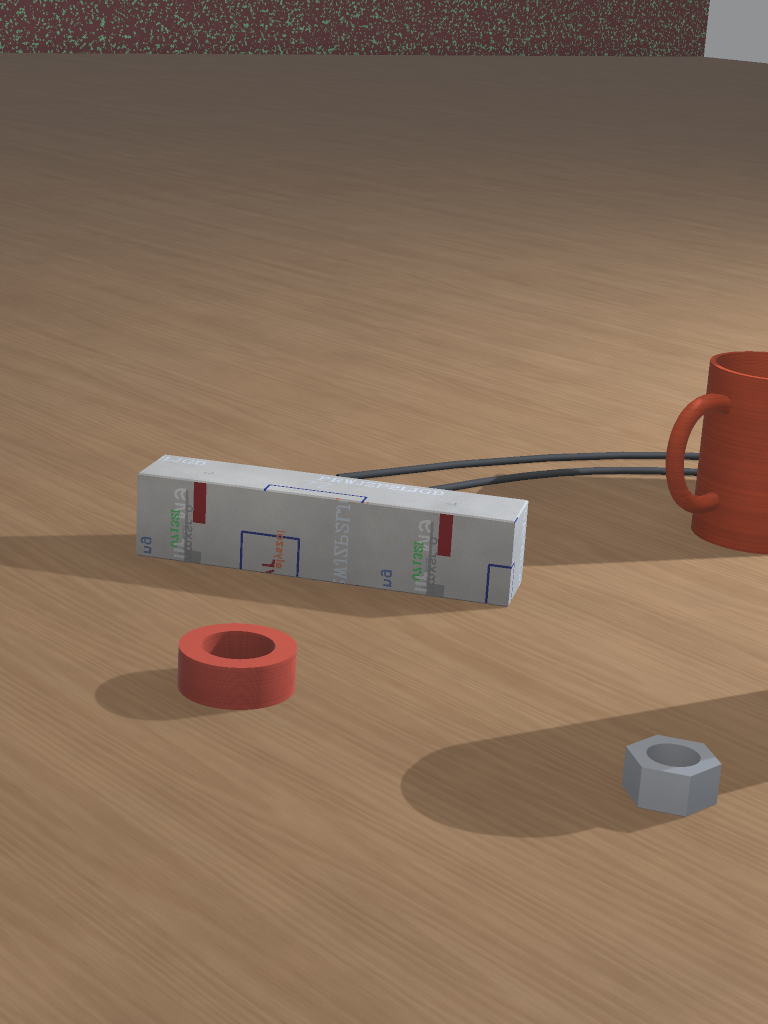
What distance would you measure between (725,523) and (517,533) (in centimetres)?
16.3

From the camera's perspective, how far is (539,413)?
4.104 feet

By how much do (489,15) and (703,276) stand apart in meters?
3.903

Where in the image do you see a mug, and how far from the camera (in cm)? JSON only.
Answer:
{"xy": [727, 454], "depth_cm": 97.3}

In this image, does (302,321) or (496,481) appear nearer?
(496,481)

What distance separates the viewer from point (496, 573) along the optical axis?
87.2 centimetres

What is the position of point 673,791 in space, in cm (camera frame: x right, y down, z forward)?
(10.9, 10.5, 67.0)

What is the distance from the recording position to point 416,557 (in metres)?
0.880

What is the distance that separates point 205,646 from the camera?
767mm

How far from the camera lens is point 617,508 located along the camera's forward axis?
3.428 feet

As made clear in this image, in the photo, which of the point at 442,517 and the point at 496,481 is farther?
the point at 496,481

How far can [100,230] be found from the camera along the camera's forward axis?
190.4 cm

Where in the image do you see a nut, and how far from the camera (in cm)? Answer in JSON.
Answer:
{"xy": [671, 775], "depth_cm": 66.9}

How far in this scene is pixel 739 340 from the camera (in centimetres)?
153.5

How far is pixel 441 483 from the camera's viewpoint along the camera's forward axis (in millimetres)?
1073

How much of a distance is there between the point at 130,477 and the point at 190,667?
32.4 centimetres

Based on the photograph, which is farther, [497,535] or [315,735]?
[497,535]

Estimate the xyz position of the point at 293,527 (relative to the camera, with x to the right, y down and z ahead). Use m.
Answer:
(-0.045, 0.008, 0.892)

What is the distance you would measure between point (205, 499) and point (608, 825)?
31.9 cm
